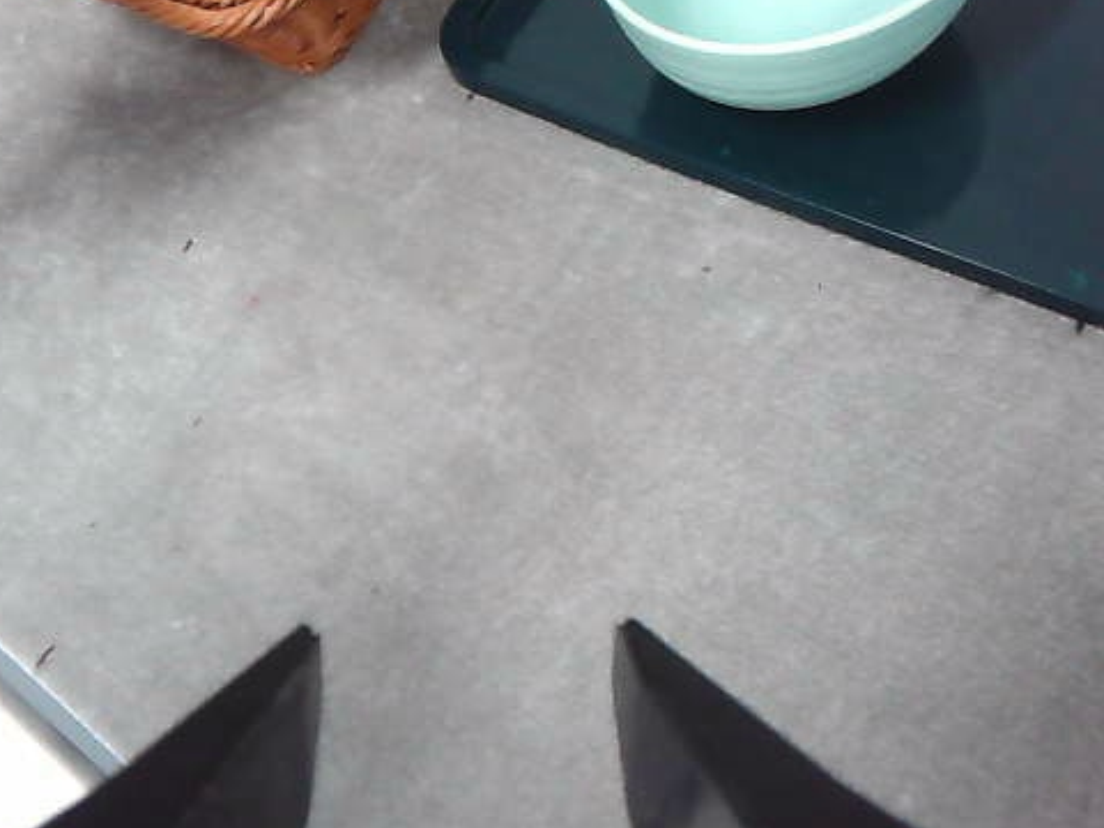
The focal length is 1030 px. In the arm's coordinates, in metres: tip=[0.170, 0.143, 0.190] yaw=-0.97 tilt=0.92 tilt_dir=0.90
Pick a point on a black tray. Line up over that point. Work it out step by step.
Black tray: pixel (1013, 164)
Going straight down, the gripper lands at: (698, 824)
Gap right in the image: about 0.109 m
Gap up in the image: about 0.176 m
Image right, in the arm's axes = (cos(yaw), sin(yaw)) = (cos(-0.97), sin(-0.97)) = (0.565, -0.825)
Image up, in the arm's axes = (-sin(yaw), cos(yaw)) = (0.825, 0.565)
Move = gap right * image right + gap up * image up = 0.109 * (0.565, -0.825) + 0.176 * (0.825, 0.565) = (0.207, 0.010) m
New position = tip + move = (0.170, 0.143) + (0.207, 0.010) = (0.377, 0.153) m
Distance to move = sqrt(0.207^2 + 0.010^2) = 0.207 m
Lined up to begin with (within 0.02 m)? 0.207 >= 0.02, so no
